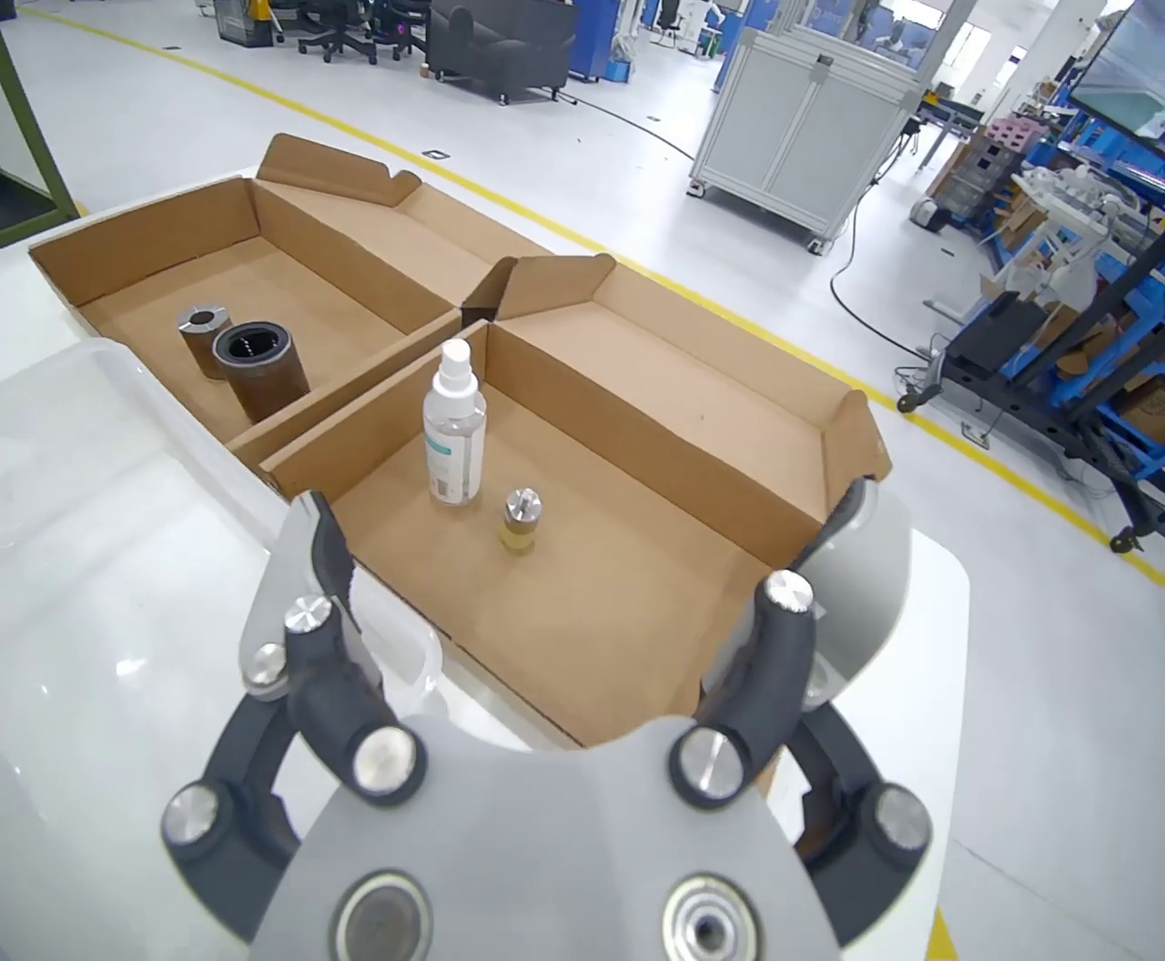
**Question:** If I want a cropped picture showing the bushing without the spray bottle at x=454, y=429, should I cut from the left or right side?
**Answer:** right

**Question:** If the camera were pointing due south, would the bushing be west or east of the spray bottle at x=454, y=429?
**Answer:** east

